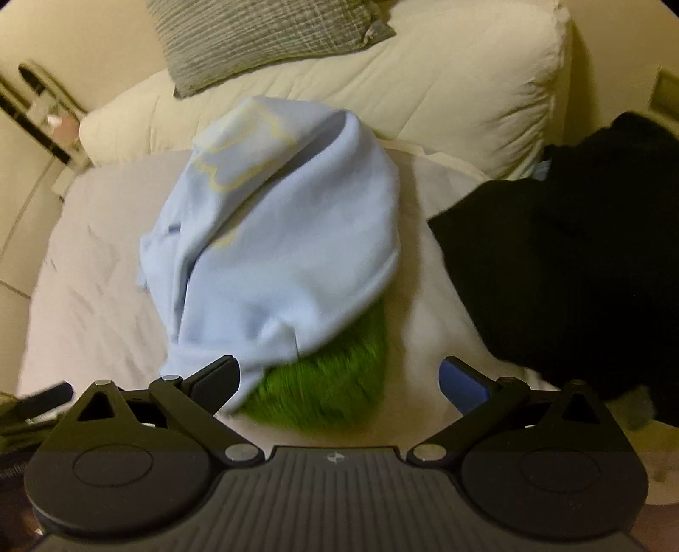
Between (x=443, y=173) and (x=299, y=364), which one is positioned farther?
(x=443, y=173)

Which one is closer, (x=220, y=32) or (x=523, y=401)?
(x=523, y=401)

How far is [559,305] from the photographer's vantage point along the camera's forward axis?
213 mm

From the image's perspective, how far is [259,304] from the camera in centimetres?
22.8

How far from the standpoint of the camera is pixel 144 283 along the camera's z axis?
0.461 meters

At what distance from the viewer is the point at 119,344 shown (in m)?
0.450

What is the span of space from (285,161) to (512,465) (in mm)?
257

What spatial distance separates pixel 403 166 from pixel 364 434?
27.3 centimetres

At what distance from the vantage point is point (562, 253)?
0.214m

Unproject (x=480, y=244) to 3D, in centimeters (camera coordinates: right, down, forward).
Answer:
(12.5, -4.1, 26.6)

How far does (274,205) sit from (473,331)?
20.6cm

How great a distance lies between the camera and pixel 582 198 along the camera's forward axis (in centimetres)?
19.0

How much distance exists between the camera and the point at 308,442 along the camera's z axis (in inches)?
10.50

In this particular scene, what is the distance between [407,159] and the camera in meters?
0.325

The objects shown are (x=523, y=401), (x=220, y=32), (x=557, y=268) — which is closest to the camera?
(x=523, y=401)

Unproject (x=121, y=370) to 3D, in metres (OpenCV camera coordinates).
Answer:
(-0.376, 0.137, 0.435)

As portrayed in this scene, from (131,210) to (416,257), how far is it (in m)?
0.580
